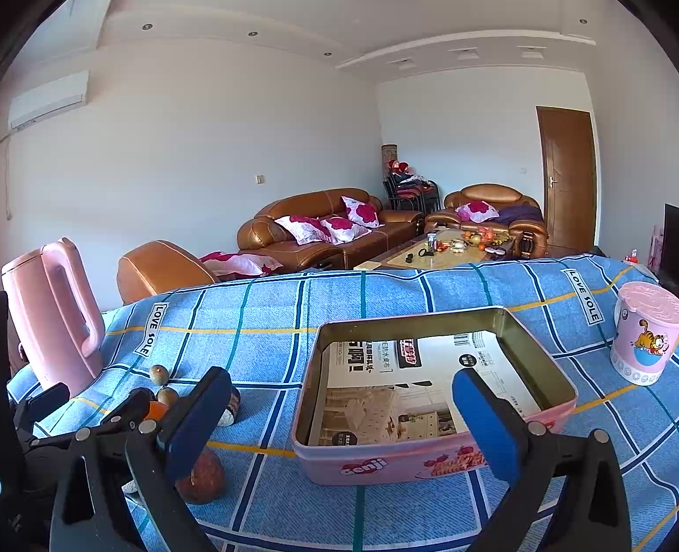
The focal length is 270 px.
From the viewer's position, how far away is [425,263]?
1520mm

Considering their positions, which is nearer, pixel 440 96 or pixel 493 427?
pixel 493 427

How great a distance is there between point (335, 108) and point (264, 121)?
1.27 metres

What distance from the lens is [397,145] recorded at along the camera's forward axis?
4.10 metres

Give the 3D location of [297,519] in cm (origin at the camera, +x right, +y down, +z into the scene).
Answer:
(-2.7, 15.3, 11.6)

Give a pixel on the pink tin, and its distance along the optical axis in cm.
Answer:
[429,458], 12.6 cm

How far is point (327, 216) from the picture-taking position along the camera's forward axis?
2868 millimetres

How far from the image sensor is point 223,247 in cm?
238.5

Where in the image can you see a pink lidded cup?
[646, 334]

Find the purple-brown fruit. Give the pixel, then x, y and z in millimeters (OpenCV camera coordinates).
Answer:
[201,476], at (-90, 127, 120)

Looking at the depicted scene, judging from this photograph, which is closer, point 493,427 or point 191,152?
point 493,427

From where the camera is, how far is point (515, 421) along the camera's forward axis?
0.06 meters

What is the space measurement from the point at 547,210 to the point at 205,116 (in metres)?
4.45

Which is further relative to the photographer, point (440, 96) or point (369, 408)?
point (440, 96)

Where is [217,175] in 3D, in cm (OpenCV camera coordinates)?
(-114.0, -95.9, 222.1)

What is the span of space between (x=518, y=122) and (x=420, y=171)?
1.86 metres

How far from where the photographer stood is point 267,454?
0.17m

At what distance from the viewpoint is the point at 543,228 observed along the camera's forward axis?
7.826ft

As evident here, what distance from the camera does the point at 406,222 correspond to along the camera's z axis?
317.0 cm

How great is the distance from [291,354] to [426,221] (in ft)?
10.78
